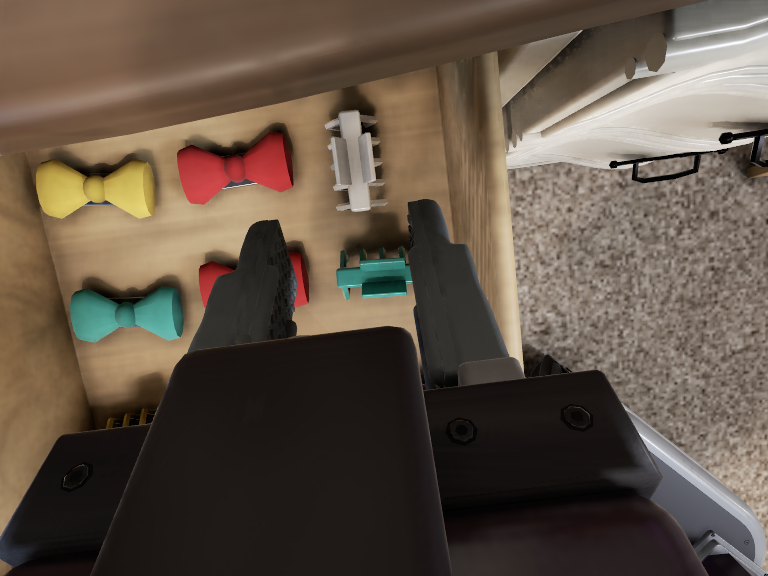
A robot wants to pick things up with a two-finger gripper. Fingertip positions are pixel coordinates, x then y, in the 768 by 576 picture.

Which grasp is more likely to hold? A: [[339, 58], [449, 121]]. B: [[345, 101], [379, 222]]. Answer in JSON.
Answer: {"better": "B", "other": "misses"}

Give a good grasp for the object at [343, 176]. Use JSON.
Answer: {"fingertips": [[320, 169], [401, 159]]}

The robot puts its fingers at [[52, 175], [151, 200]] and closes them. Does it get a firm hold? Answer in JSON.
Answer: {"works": false, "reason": "too_narrow"}

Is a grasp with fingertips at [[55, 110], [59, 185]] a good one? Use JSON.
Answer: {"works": false, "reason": "finger_hits_object"}

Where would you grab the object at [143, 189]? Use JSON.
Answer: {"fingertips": [[101, 156], [108, 223]]}

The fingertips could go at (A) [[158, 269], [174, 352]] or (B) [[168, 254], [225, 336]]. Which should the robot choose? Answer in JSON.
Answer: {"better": "A", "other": "slips"}

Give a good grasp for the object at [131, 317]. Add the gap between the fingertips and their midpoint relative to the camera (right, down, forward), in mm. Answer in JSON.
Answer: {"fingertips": [[130, 278], [137, 342]], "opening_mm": 43, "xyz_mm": [-163, 15, 286]}

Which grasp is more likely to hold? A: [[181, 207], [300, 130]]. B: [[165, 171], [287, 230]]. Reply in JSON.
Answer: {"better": "A", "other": "slips"}

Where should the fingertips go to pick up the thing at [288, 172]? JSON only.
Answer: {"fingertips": [[233, 134], [248, 205]]}

